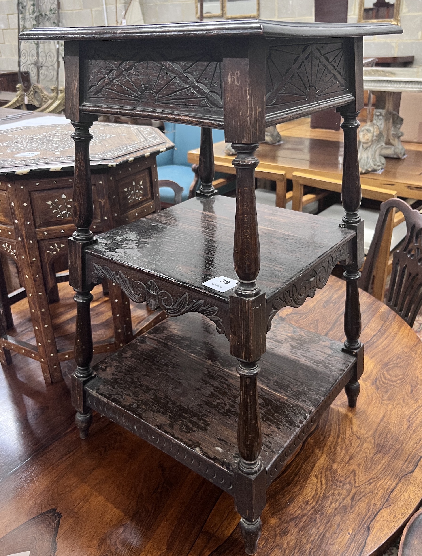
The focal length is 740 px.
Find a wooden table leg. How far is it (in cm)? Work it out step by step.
Pixel: (79, 272)
Endpoints: (81, 123), (81, 437)
Size in the image = 437 - 123 = 314 px
Real size ≈ 55.7 cm
Depth = focal length × real size / size in the image = 740 × 55.7 / 314 = 131.3 cm
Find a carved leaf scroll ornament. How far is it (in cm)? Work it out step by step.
Pixel: (159, 297)
Endpoints: (93, 271), (221, 321)
Size in the image = √((221 - 93)² + (321 - 271)²) = 137 px
Real size ≈ 22.3 cm
Depth = focal length × real size / size in the image = 740 × 22.3 / 137 = 120.5 cm
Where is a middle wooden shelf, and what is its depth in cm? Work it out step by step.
Pixel: (206, 256)
Endpoints: (86, 262), (351, 251)
Size in the image = √((351 - 86)² + (262 - 251)²) = 265 px
Real size ≈ 45.4 cm
Depth = focal length × real size / size in the image = 740 × 45.4 / 265 = 126.8 cm
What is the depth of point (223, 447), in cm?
119.7
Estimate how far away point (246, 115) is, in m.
0.99
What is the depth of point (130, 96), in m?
1.14
